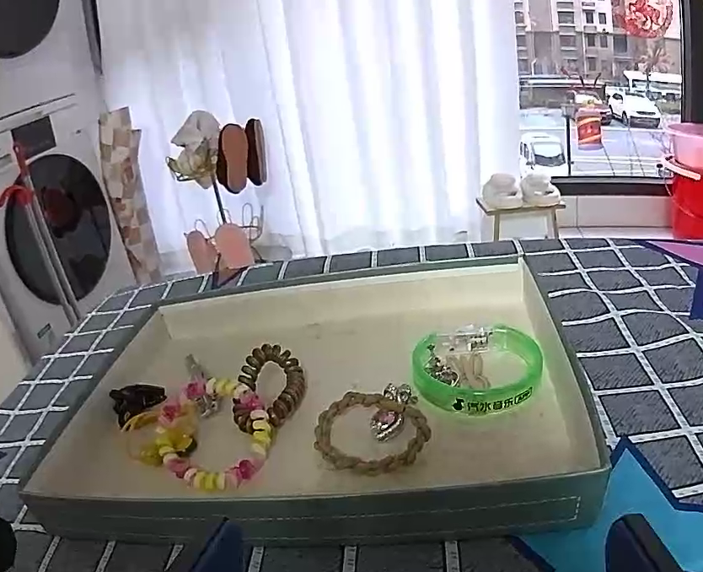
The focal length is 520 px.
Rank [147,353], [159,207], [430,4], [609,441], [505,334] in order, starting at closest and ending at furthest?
1. [609,441]
2. [505,334]
3. [147,353]
4. [430,4]
5. [159,207]

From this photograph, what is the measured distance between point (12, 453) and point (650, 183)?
2112 mm

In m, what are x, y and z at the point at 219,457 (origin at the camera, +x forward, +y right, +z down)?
(0.265, -0.074, 0.090)

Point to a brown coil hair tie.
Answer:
(272, 377)

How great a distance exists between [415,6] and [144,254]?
1349 mm

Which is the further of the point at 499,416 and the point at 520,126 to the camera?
the point at 520,126

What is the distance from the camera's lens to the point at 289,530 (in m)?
0.199

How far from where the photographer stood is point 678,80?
166.1 cm

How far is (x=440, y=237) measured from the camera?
196.2 centimetres

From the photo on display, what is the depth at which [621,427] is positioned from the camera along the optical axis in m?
0.232

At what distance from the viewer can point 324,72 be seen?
1.759 m

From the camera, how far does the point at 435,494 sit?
180 millimetres

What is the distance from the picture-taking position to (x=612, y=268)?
391 mm

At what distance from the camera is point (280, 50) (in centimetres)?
174.8

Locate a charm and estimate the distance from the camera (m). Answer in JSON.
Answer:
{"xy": [392, 421], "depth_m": 0.257}

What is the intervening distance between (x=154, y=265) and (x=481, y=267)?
189.6cm

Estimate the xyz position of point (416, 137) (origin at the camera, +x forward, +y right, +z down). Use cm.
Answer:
(180.8, 22.0, -54.0)

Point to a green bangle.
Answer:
(478,368)

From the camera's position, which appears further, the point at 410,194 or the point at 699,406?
the point at 410,194

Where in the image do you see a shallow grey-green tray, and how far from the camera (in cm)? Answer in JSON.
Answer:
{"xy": [309, 512], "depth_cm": 19.2}

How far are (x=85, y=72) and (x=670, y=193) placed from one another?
91.62 inches
